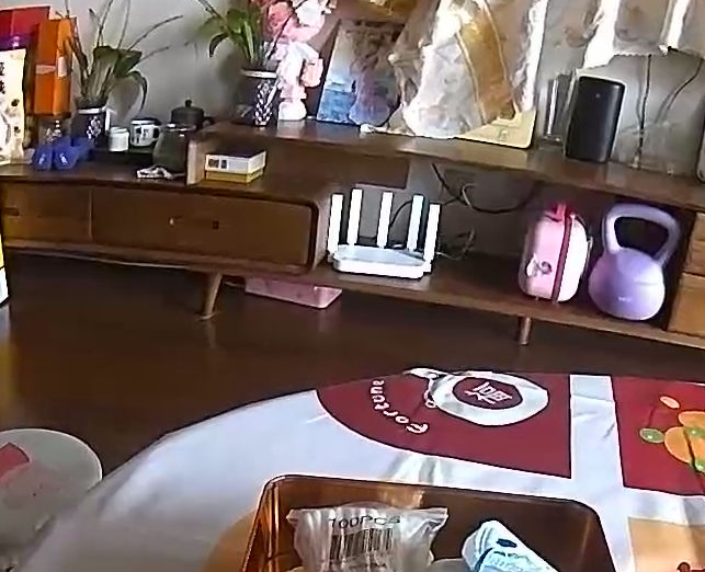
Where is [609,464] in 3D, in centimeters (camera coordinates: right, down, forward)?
(19.1, 13.2, 58.2)

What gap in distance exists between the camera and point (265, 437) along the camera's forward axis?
0.590 m

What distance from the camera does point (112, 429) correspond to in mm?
1571

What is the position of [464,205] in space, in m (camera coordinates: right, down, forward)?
(0.283, -0.212, 2.129)

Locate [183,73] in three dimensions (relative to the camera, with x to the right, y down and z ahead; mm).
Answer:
(-476, -589, 2183)

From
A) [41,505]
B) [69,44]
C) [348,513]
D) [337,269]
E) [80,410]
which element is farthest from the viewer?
[69,44]

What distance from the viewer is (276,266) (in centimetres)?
195.3

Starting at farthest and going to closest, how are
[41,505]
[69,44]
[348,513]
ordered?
[69,44]
[41,505]
[348,513]

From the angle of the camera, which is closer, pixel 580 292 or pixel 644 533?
pixel 644 533

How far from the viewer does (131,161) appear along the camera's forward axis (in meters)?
2.045

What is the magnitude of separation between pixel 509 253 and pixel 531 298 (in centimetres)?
24.0

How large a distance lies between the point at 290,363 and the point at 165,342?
1.027 ft

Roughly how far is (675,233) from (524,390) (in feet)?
4.005

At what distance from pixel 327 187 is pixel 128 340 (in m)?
0.585

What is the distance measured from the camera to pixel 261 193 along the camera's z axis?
1906mm

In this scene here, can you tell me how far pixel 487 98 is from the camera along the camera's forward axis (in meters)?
1.952

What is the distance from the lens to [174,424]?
5.232 ft

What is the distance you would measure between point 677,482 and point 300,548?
329mm

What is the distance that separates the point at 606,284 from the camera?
5.958 feet

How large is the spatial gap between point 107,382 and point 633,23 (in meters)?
1.435

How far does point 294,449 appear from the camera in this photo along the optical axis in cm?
57.9

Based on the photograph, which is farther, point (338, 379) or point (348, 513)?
point (338, 379)

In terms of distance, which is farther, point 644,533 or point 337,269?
point 337,269
